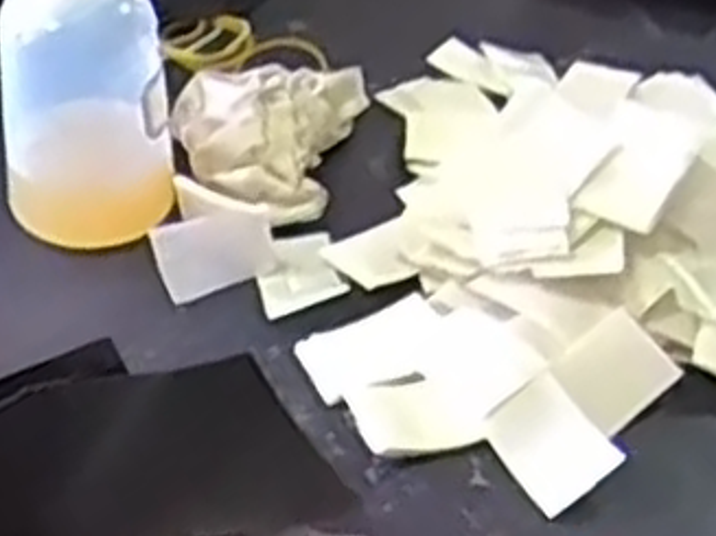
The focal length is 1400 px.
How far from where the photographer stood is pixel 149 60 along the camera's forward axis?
518mm

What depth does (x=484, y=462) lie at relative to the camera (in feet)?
1.52

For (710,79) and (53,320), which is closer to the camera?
(53,320)

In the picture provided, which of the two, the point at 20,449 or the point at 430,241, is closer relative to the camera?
the point at 20,449

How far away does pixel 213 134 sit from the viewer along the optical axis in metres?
0.56

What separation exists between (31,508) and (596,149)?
9.86 inches

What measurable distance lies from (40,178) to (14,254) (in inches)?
1.33

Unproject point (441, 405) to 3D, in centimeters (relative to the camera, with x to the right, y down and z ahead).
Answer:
(2.8, 4.7, 47.4)

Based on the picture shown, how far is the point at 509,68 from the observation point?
641mm

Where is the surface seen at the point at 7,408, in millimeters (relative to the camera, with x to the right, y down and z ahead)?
(-97, 39, 385)

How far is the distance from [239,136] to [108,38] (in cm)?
6.9

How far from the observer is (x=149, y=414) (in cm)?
40.7

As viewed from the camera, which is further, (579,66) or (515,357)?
(579,66)

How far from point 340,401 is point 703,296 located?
0.13 metres

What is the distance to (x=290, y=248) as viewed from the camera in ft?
1.79

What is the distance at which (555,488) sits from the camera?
1.491ft

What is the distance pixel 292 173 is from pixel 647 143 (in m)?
0.13

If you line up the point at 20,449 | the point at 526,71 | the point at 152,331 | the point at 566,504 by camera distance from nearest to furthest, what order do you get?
the point at 20,449 < the point at 566,504 < the point at 152,331 < the point at 526,71

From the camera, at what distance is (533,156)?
1.784ft

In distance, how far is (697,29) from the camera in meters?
0.69

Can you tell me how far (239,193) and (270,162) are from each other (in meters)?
0.02

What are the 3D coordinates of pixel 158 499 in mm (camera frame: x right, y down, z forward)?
(-57, 66, 397)

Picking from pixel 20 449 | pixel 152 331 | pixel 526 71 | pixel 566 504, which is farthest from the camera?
pixel 526 71
